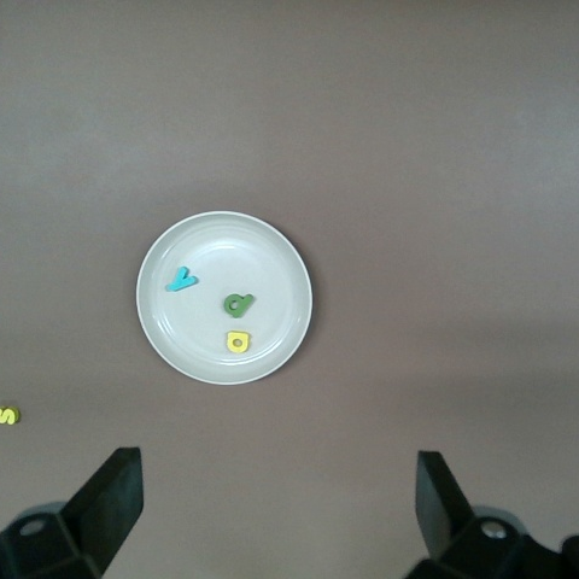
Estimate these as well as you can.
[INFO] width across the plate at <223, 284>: 19.7 cm
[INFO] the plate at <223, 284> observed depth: 54.1 cm
